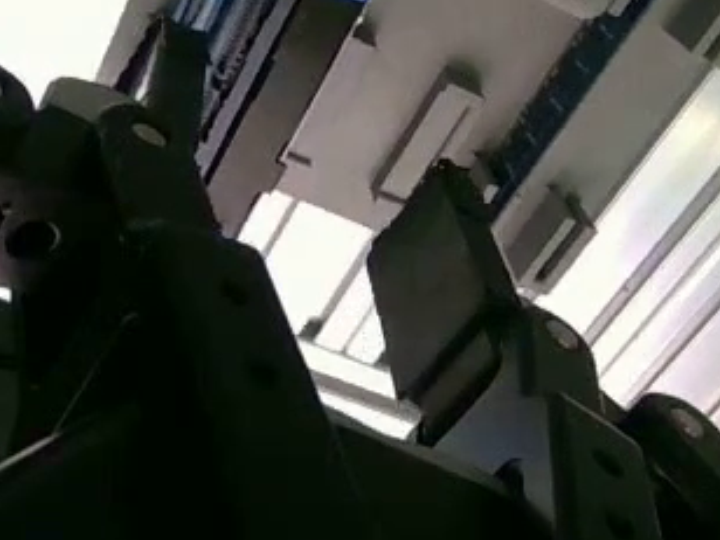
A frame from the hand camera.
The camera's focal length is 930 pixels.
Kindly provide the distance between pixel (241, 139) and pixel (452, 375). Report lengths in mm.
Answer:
roughly 91 mm
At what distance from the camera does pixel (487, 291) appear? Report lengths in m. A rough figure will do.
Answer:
roughly 0.13 m
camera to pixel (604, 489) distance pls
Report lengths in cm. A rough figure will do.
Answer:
roughly 9 cm
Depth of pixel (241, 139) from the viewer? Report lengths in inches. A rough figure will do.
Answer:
roughly 8 in
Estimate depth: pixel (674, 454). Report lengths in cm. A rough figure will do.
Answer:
roughly 12 cm
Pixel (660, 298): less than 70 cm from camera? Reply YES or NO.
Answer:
YES
